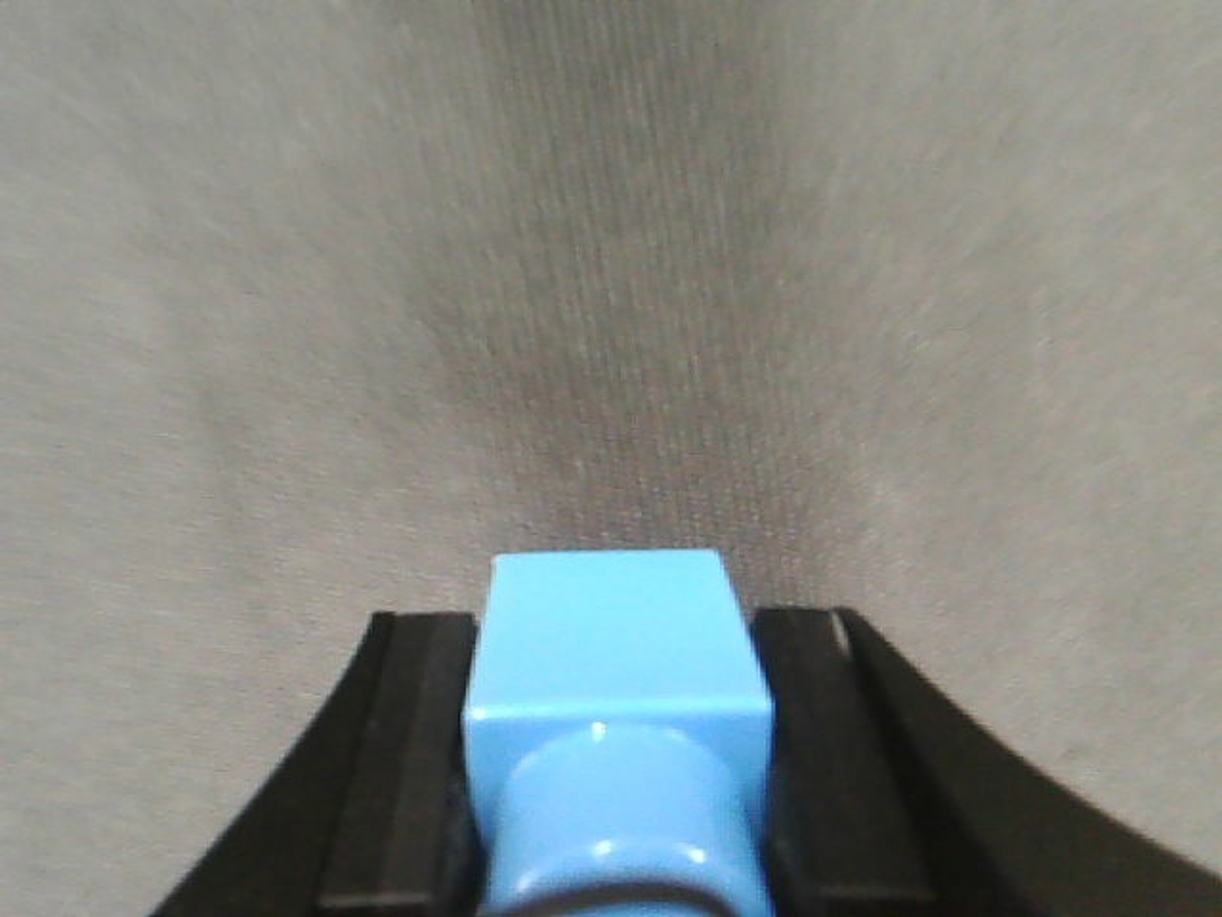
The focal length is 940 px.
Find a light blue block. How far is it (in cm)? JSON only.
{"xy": [617, 717], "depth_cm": 8.5}
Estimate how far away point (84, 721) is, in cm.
19.5
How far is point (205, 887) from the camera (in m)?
0.070
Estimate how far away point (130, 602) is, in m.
0.191
